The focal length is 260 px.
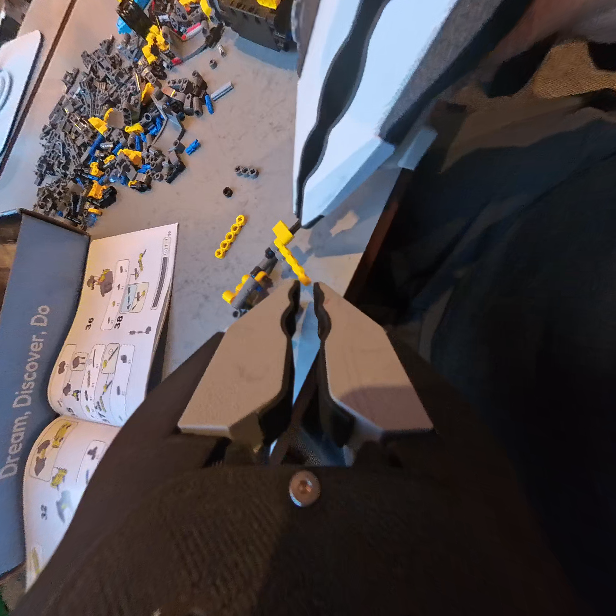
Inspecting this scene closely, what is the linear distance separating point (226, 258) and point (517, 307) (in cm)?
19.8

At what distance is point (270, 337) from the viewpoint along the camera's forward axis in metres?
0.093

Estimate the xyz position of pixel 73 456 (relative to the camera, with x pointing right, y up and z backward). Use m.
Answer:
(-0.196, -0.124, -0.216)

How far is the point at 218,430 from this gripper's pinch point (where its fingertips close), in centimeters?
10.2

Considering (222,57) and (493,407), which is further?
(222,57)

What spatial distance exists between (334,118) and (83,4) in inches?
22.09

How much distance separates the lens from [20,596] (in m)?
0.238

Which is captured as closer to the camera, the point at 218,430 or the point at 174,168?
the point at 218,430

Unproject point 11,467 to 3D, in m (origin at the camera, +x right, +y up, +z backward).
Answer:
(-0.257, -0.138, -0.224)

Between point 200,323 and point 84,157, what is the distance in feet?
0.893

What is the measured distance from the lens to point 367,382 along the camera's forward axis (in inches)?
3.00

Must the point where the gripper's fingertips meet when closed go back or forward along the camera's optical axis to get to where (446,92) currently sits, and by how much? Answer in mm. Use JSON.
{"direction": "back", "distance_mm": 52}

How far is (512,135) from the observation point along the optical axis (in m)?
0.231

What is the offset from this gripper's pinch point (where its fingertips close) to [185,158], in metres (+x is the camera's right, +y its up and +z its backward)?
(-0.118, 0.129, -0.097)

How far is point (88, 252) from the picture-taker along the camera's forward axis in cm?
28.3

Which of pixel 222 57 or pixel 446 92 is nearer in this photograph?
pixel 446 92

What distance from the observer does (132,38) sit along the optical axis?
29.9 centimetres

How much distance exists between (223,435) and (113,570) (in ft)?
0.087

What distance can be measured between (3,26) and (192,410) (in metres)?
1.550

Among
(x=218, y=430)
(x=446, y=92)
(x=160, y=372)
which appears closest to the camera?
(x=218, y=430)

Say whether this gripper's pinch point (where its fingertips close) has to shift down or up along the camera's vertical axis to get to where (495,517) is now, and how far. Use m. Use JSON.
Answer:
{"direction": "down", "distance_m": 0.055}

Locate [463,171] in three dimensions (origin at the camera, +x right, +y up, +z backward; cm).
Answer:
(14.8, 13.0, -24.6)

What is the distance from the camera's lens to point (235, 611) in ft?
0.121

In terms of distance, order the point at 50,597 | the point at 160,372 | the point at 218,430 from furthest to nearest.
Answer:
the point at 160,372
the point at 218,430
the point at 50,597

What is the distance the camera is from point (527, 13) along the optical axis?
3.43 inches

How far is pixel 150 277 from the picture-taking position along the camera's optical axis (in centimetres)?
23.9
